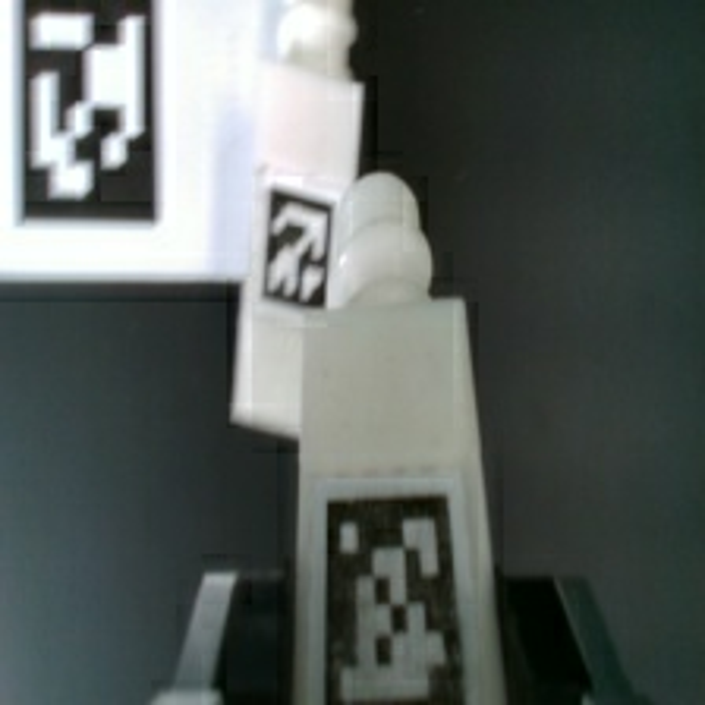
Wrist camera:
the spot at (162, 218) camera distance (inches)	7.1
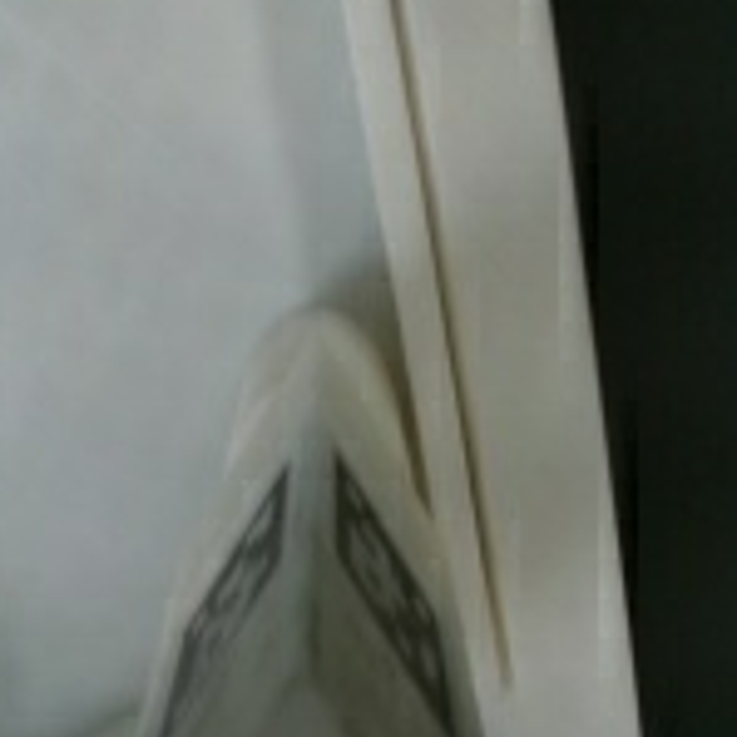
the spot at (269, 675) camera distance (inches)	2.7
